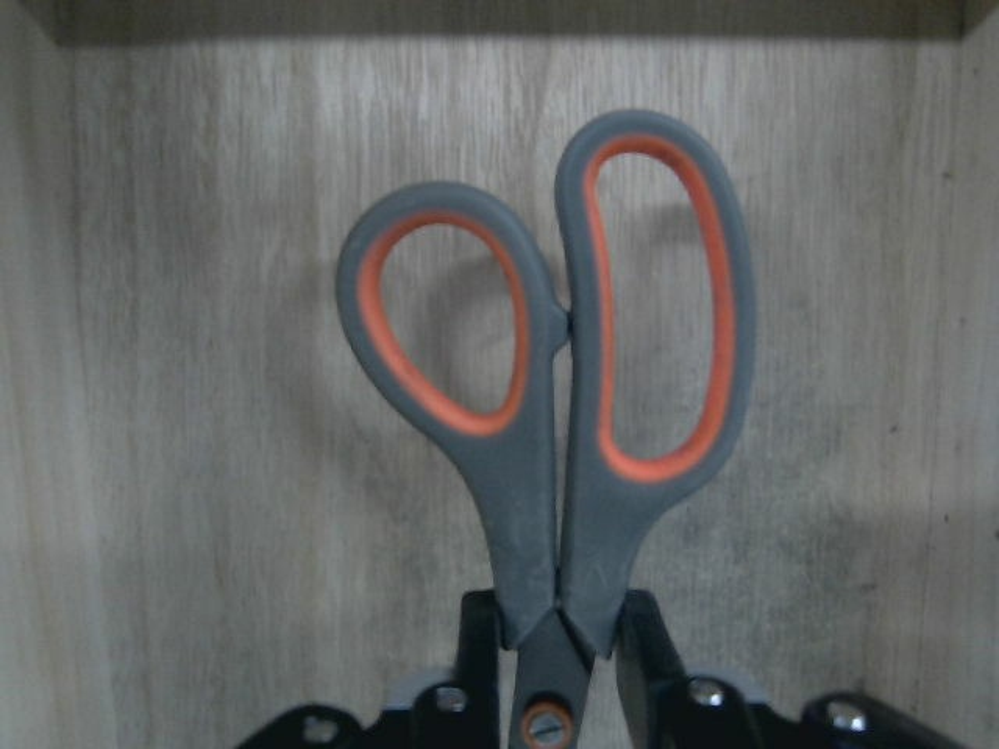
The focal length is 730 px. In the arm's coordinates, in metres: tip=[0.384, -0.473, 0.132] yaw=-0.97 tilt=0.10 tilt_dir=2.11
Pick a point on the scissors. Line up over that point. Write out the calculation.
Scissors: pixel (559, 592)
Where the gripper would land: (557, 637)
Error right in the image ≈ 0.001 m
Error up in the image ≈ 0.019 m
Image right, in the arm's axes = (cos(yaw), sin(yaw)) = (cos(-0.97), sin(-0.97)) = (0.565, -0.825)
Image up, in the arm's axes = (-sin(yaw), cos(yaw)) = (0.825, 0.565)
Move = error right × image right + error up × image up = 0.001 × (0.565, -0.825) + 0.019 × (0.825, 0.565) = (0.016, 0.010) m
New position = tip + move = (0.384, -0.473) + (0.016, 0.010) = (0.400, -0.463) m
Distance to move = √(0.016² + 0.010²) = 0.019 m
Lined up already (within 0.02 m)? 0.019 < 0.02, so yes
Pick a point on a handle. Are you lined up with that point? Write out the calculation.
Handle: pixel (618, 492)
Where the gripper would land: (557, 637)
Error right in the image ≈ 0.012 m
Error up in the image ≈ 0.039 m
Image right, in the arm's axes = (cos(yaw), sin(yaw)) = (cos(-0.97), sin(-0.97)) = (0.565, -0.825)
Image up, in the arm's axes = (-sin(yaw), cos(yaw)) = (0.825, 0.565)
Move = error right × image right + error up × image up = 0.012 × (0.565, -0.825) + 0.039 × (0.825, 0.565) = (0.039, 0.012) m
New position = tip + move = (0.384, -0.473) + (0.039, 0.012) = (0.423, -0.461) m
Distance to move = √(0.039² + 0.012²) = 0.041 m
Lined up (within 0.02 m)? 0.041 ≥ 0.02, so no
